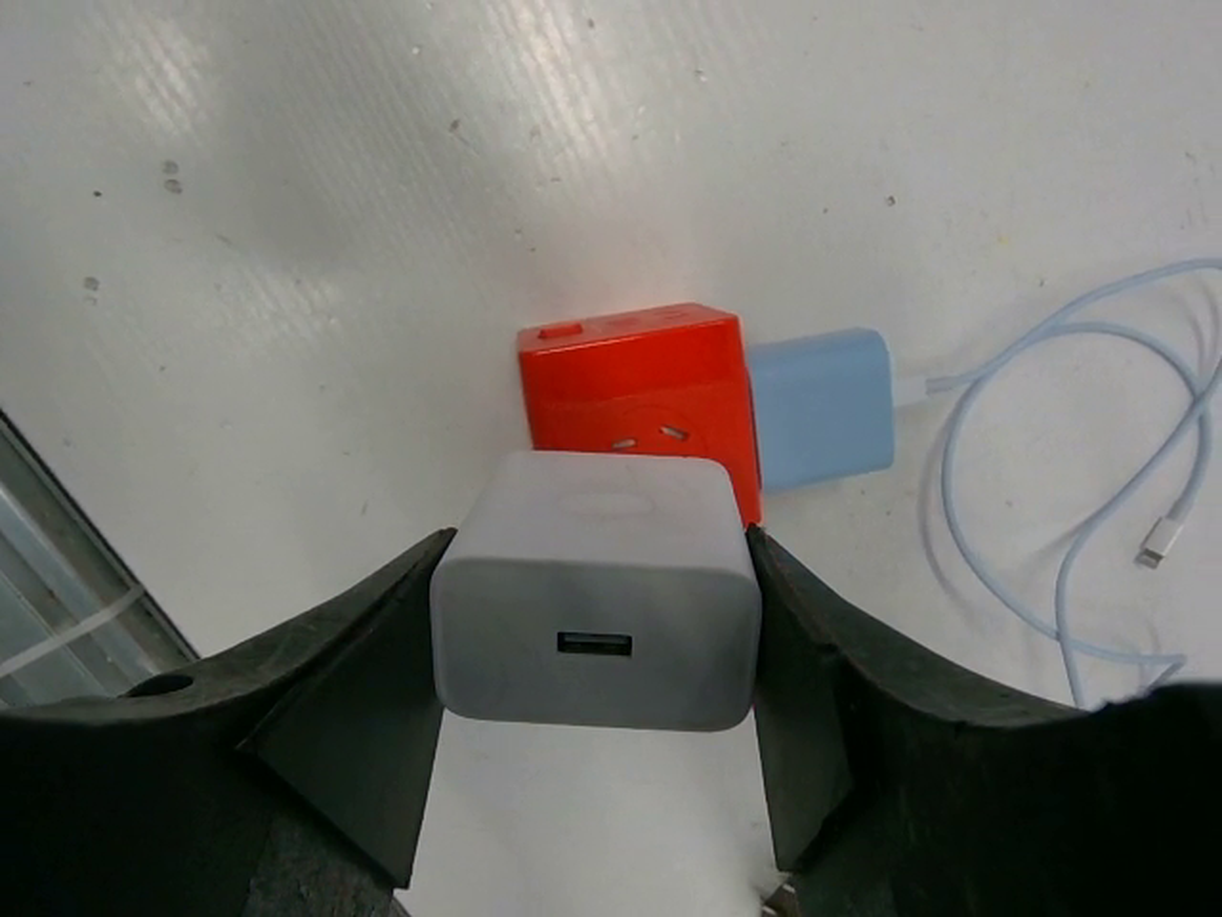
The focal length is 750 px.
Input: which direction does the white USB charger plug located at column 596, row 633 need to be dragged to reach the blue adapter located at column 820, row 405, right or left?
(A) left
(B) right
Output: B
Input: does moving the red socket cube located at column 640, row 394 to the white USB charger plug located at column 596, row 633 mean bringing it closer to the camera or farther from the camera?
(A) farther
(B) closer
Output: B
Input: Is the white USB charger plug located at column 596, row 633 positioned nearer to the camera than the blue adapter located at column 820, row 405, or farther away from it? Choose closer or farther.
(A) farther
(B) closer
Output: B
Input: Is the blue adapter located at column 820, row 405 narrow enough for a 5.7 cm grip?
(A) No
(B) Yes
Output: B
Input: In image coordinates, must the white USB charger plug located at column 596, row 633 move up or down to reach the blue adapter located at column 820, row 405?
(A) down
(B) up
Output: B
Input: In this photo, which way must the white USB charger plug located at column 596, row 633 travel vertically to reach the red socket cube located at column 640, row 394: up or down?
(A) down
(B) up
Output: B
